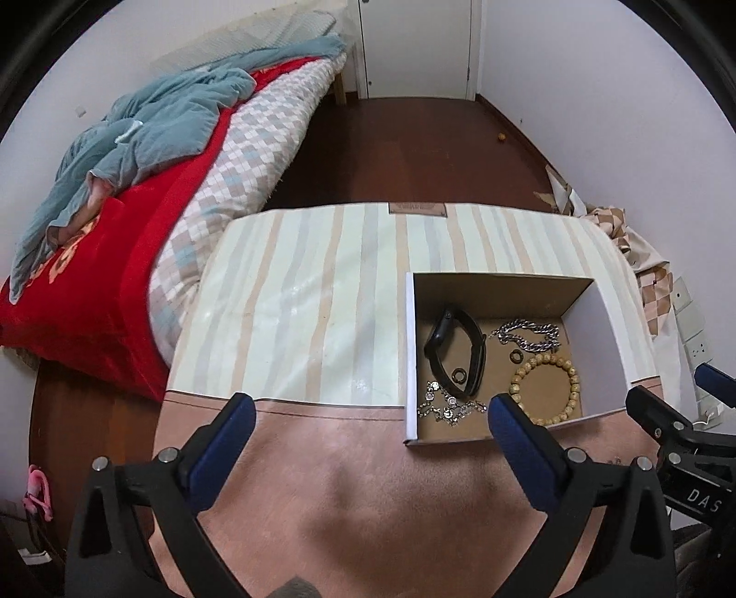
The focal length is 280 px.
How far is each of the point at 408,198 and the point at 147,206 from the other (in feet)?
2.962

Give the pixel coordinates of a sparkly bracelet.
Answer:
(449,406)

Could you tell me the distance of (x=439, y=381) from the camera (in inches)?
8.78

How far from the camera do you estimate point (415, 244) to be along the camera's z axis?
12.01 inches

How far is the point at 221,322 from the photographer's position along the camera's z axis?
27.0 centimetres

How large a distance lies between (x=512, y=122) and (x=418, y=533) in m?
1.939

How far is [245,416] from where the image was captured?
3.79 inches

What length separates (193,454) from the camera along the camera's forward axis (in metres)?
0.063

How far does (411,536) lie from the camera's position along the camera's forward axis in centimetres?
16.5

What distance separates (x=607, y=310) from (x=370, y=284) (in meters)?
0.227

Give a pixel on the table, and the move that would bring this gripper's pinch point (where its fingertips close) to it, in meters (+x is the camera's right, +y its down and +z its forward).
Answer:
(299, 294), offset (-0.073, -0.053, 0.150)

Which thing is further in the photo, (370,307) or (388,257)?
(388,257)

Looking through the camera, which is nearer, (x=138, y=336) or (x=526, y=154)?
(x=138, y=336)

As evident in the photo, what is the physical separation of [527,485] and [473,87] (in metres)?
2.459

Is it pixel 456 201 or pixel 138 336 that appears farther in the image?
pixel 456 201

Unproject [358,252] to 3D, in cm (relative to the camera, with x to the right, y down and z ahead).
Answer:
(-1.4, -6.6, 30.3)

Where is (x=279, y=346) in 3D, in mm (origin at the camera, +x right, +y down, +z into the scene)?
(-85, 32, 253)

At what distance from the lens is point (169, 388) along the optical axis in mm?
234

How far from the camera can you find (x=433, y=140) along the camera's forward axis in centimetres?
126.9
